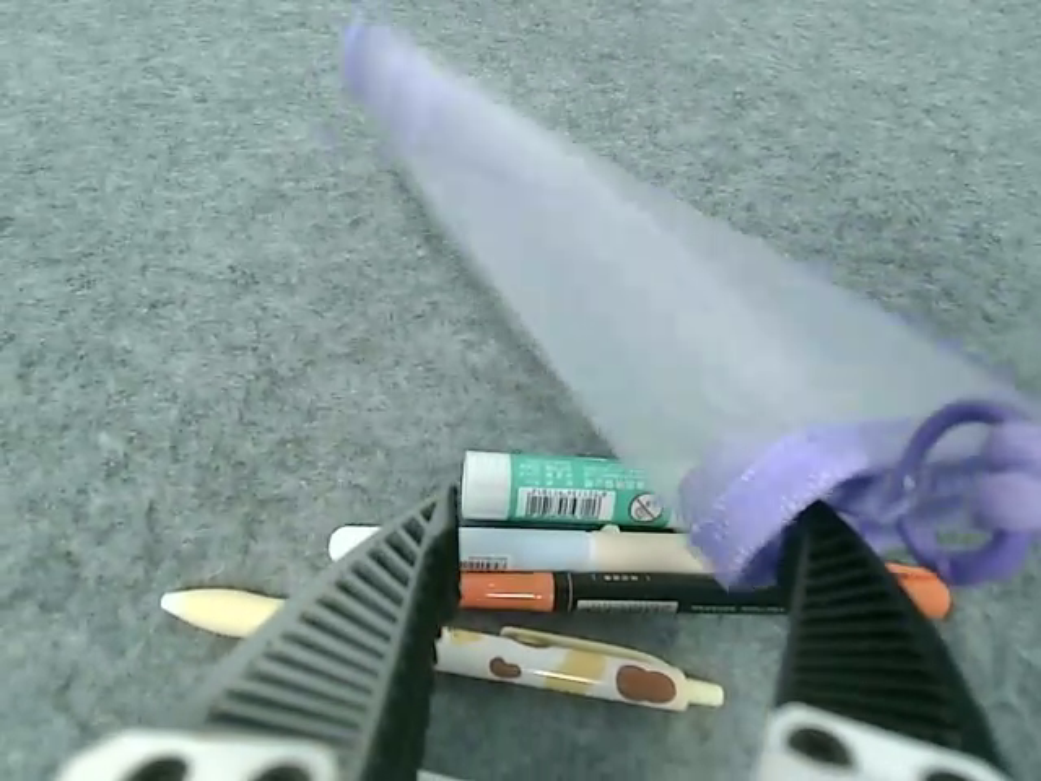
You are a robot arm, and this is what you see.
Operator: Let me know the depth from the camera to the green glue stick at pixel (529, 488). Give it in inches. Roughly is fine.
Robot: Looking through the camera, the green glue stick at pixel (529, 488) is about 8 inches away.
